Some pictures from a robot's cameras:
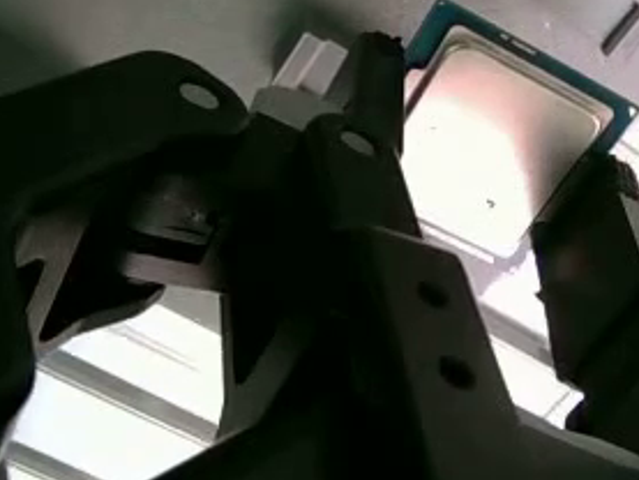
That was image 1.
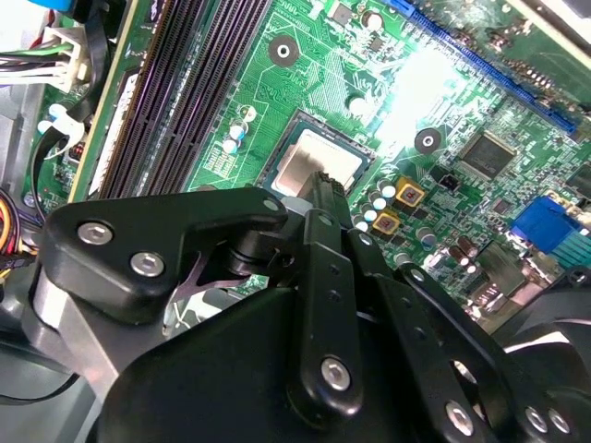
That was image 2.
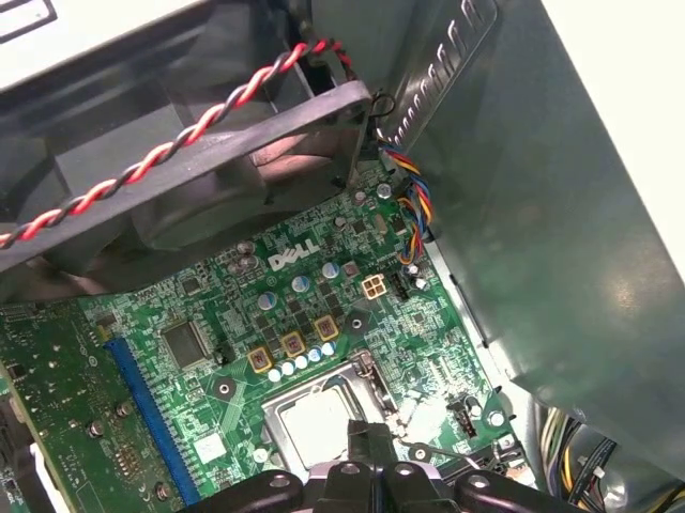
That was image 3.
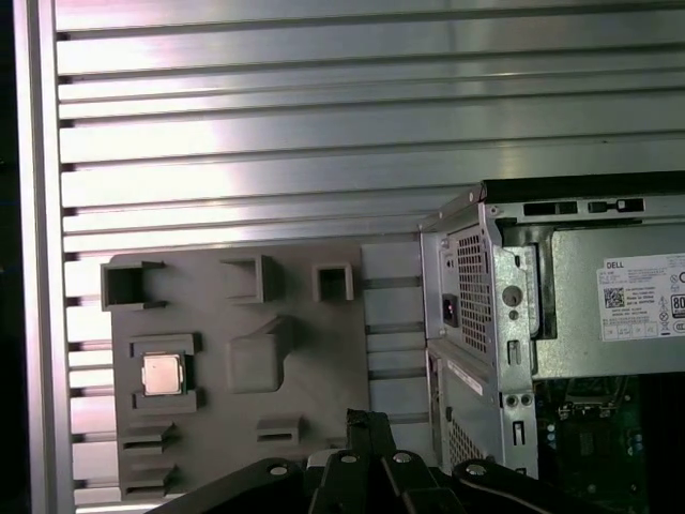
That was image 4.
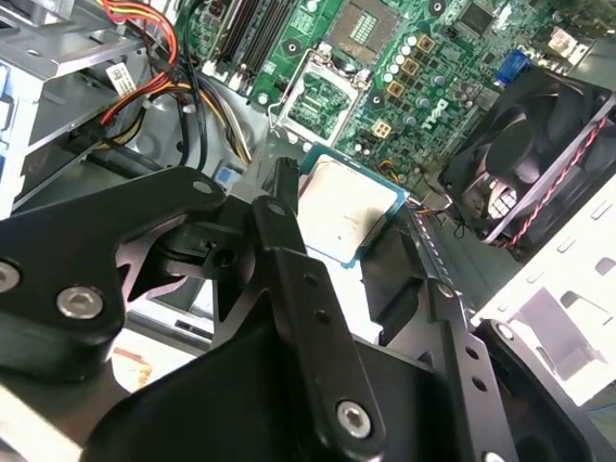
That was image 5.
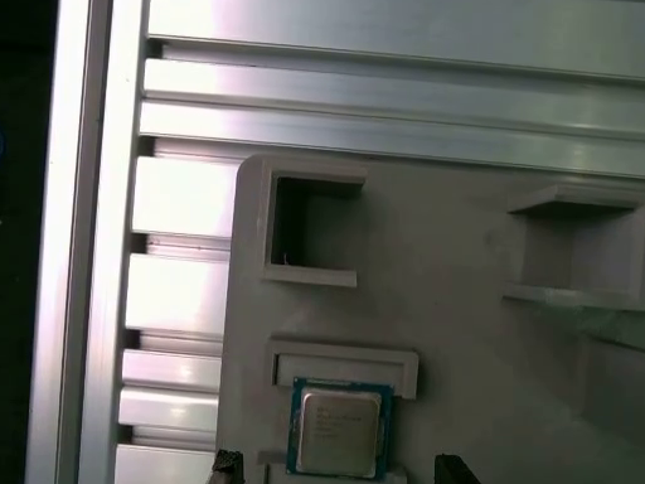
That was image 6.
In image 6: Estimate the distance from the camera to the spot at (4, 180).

~105.0 cm

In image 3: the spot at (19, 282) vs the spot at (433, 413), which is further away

the spot at (433, 413)

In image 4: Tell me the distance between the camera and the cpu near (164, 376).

~35.0 cm

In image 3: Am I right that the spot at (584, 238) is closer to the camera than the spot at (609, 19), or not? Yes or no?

no

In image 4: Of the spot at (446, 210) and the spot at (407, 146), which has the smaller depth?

the spot at (446, 210)

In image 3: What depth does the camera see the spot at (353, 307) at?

~22.0 cm

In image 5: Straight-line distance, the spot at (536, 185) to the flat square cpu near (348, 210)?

~12.2 cm

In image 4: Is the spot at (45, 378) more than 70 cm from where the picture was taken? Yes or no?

no

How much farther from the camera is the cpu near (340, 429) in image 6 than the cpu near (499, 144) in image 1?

3.6 cm

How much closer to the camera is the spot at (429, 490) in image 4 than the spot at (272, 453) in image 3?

12.3 cm

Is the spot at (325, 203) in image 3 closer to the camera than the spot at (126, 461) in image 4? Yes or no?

yes

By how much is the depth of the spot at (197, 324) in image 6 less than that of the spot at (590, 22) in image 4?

18.3 cm

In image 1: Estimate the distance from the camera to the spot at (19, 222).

~8.5 cm

